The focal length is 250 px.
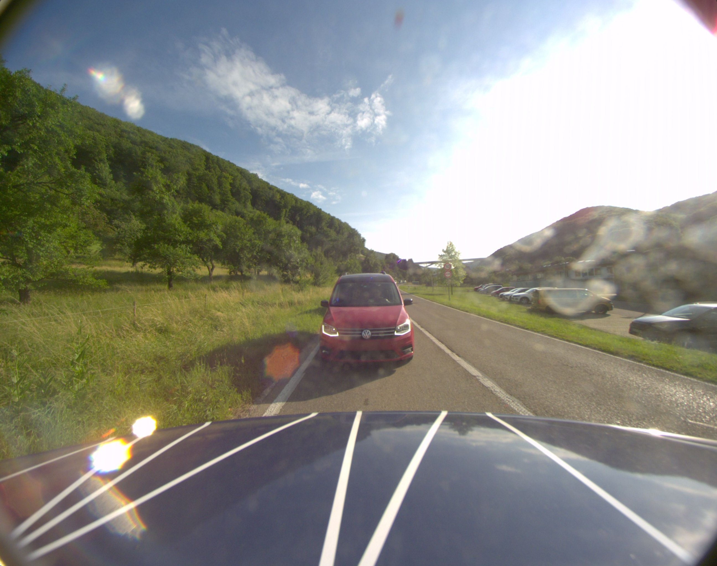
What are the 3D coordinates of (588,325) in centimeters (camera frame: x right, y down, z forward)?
(1356, 238, 1496)

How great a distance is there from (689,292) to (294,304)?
3056 cm

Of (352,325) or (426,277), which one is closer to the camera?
(352,325)

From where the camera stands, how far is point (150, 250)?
57.2ft

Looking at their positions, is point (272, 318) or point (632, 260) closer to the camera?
point (272, 318)

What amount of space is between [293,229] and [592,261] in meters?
52.8

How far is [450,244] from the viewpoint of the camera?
122ft

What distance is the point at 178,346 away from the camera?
6.30 metres

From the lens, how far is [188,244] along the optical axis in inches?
797

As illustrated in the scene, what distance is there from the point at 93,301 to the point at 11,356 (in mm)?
11853

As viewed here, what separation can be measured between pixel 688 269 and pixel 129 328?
119ft

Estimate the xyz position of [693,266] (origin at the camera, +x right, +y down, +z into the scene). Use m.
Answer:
(27.52, -1.58, 20.79)

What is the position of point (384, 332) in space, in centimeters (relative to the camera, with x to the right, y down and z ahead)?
(40, 78, 422)

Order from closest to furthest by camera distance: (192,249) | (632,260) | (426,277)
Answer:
(192,249) < (632,260) < (426,277)

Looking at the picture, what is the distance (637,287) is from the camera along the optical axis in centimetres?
2527

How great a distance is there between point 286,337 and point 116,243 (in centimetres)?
3614

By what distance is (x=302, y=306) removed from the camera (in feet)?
53.1

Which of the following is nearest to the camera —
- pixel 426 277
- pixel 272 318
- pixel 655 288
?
pixel 272 318

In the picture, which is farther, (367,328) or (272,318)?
(272,318)

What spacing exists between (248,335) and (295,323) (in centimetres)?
173

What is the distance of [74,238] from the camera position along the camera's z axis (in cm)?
1179

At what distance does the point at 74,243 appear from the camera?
1175 cm

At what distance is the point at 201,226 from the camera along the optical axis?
21531 mm
